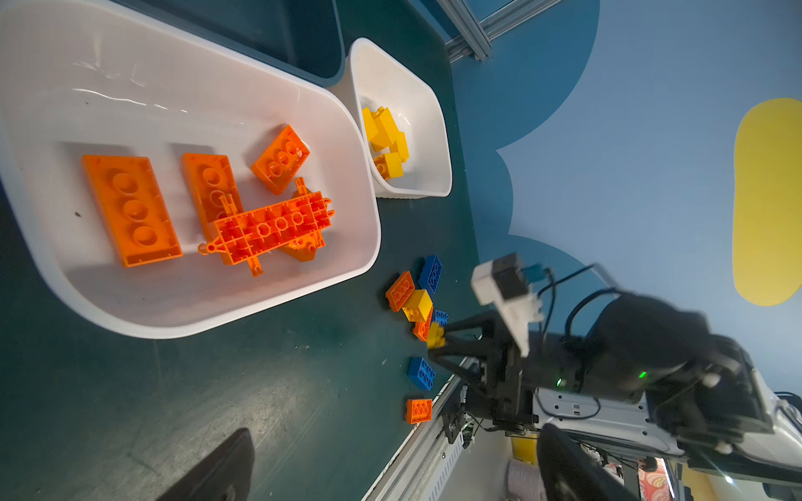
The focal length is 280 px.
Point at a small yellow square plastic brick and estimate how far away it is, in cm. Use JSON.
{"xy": [419, 305], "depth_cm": 44.2}
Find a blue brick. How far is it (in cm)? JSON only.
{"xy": [421, 373], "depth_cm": 44.5}
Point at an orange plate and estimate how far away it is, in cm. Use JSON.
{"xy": [126, 192], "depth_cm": 18.0}
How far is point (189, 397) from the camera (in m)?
0.208
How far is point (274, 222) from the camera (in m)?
0.230
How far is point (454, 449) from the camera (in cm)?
55.5
